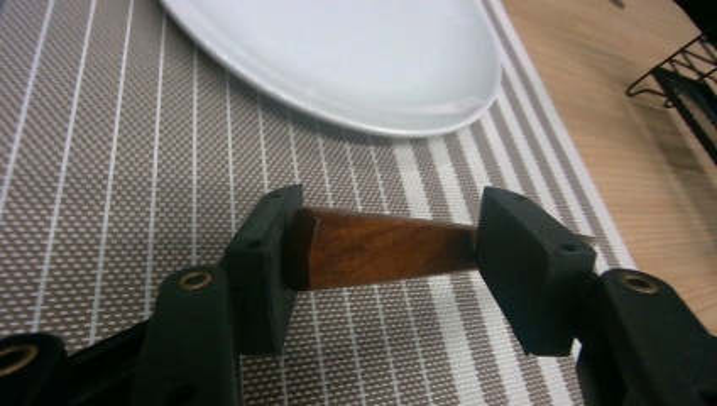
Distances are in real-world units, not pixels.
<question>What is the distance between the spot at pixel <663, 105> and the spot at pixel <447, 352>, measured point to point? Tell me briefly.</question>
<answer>Somewhere around 37.7 cm.</answer>
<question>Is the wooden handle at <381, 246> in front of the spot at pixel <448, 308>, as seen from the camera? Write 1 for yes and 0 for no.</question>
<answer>1</answer>
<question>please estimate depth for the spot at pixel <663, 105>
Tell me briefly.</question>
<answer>35.9 cm.</answer>
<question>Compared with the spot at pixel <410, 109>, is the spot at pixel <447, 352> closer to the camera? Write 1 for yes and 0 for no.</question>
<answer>1</answer>
